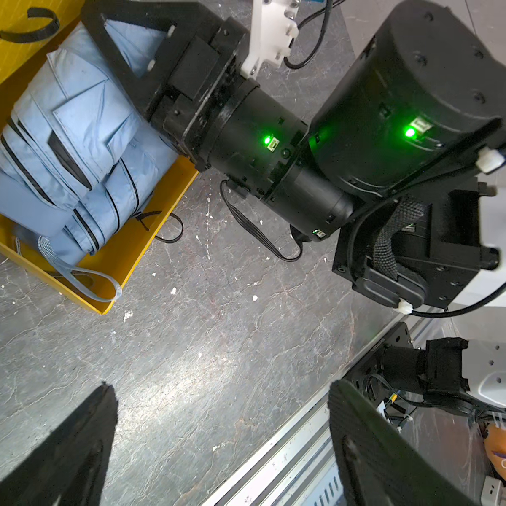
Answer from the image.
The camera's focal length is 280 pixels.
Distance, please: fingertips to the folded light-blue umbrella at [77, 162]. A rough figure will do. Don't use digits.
one hundred fifty-eight millimetres
